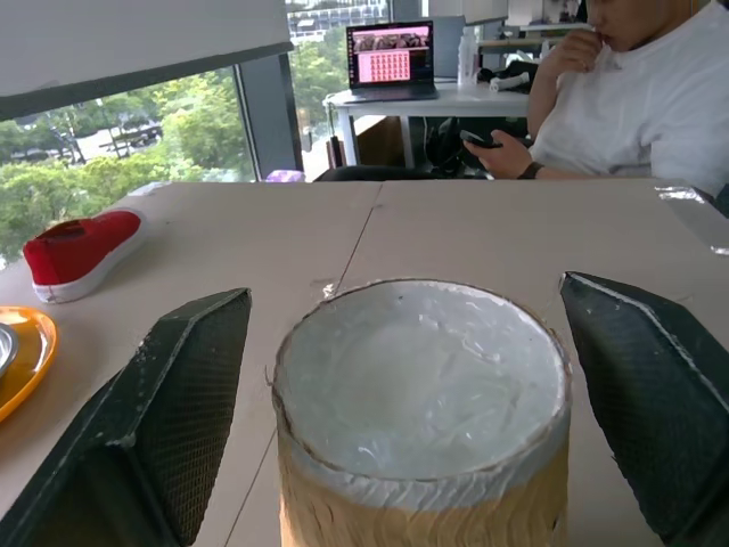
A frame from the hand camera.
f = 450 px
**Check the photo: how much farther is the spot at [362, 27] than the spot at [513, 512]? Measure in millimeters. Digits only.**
1263

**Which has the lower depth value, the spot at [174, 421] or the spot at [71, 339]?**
spot at [174, 421]

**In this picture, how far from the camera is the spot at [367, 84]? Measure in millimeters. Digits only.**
1411

